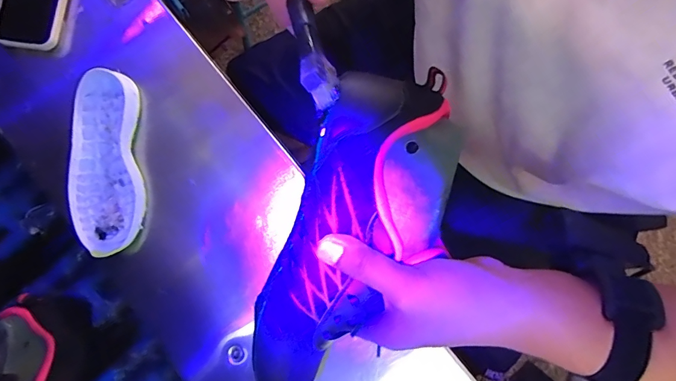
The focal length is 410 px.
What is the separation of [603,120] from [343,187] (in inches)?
7.52

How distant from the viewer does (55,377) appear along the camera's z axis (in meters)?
0.45

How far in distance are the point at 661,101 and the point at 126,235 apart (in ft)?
1.59

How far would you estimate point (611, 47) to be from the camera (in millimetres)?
258

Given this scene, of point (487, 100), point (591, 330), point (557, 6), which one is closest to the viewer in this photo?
point (591, 330)

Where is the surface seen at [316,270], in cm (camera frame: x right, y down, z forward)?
(-1.5, 5.3, 27.0)

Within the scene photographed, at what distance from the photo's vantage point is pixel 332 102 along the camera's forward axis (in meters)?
0.26

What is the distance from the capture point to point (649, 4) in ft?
0.73

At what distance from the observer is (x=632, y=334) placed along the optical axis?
234mm

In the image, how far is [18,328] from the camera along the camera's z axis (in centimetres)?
40.8

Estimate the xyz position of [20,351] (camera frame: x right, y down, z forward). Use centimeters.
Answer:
(-31.7, 16.0, 40.5)

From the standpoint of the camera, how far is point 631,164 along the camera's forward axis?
27.5cm

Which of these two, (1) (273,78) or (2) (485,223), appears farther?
(1) (273,78)

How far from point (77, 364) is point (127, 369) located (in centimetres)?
5.4

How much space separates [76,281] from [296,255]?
1.265 feet

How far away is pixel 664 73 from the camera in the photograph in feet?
0.79

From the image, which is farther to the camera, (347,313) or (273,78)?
(273,78)

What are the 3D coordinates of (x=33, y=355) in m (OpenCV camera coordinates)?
(-0.309, 0.168, 0.413)

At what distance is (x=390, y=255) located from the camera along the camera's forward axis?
0.849 feet

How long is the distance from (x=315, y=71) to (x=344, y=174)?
0.215ft

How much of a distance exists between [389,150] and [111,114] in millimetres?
358

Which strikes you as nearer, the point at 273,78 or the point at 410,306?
the point at 410,306

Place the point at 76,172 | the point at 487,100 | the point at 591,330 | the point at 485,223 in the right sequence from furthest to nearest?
the point at 485,223, the point at 76,172, the point at 487,100, the point at 591,330
